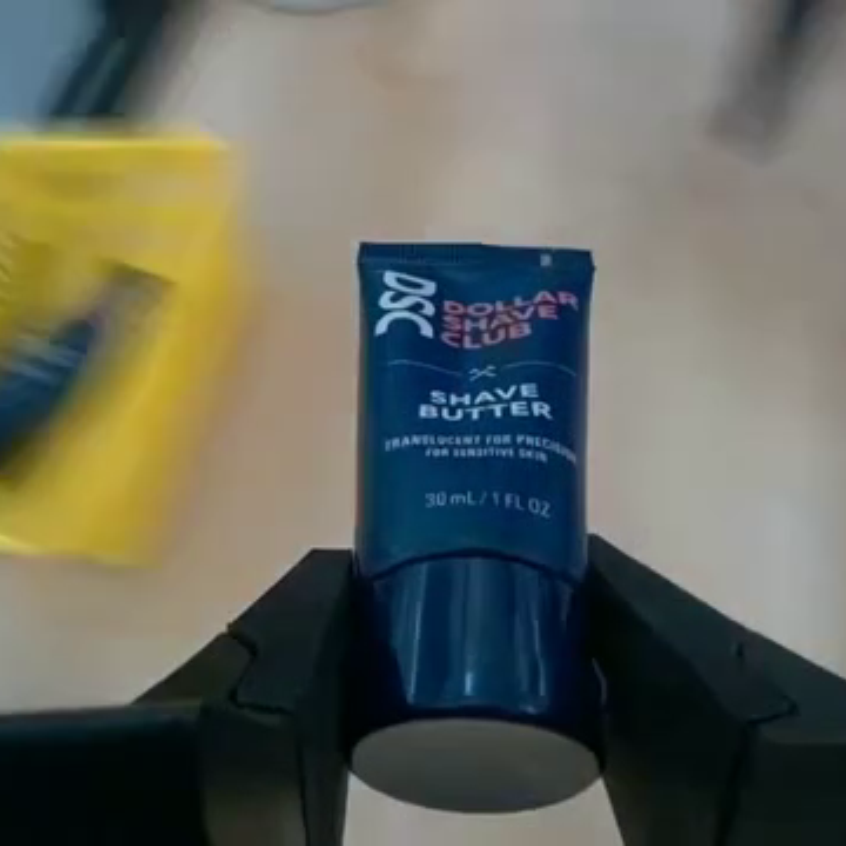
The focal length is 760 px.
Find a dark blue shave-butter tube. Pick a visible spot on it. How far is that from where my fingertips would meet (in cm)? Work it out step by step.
Where the fingertips would meet: at (464, 566), depth ≈ 11.0 cm
Dark blue shave-butter tube: at (473, 447), depth ≈ 8.6 cm
Ahead = object depth - fingertip depth = 8.6 - 11.0 = -2.4 cm
Right of the fingertips ≈ -0.1 cm
Down from the fingertips ≈ -1.7 cm
Distance = √(ahead² + right² + down²) = √((-2.4)² + (-0.1)² + (-1.7)²) = 2.9 cm
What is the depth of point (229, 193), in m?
0.263
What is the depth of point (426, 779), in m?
0.084
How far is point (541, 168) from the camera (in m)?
0.291
